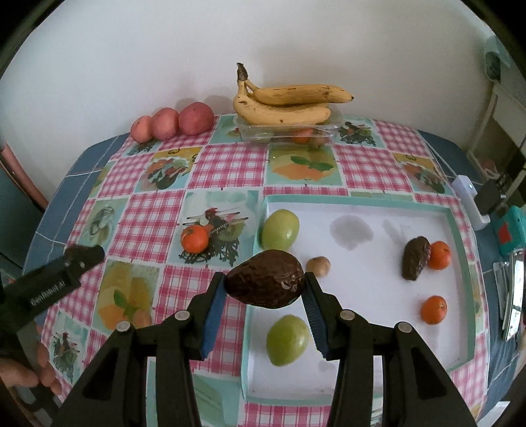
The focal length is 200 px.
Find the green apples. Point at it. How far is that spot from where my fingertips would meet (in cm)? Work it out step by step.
Where the fingertips would meet: pixel (263, 281), depth ≈ 12.9 cm
Green apples: pixel (280, 230), depth ≈ 21.2 cm
Forward = object depth - fingertip depth = 21.2 - 12.9 = 8.3 cm
Right of the fingertips ≈ 1.8 cm
Down from the fingertips ≈ -3.2 cm
Total distance = √(forward² + right² + down²) = √(8.3² + 1.8² + (-3.2)²) = 9.1 cm
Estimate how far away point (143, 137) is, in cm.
39.9
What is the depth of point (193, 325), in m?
0.075
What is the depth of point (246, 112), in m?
0.289
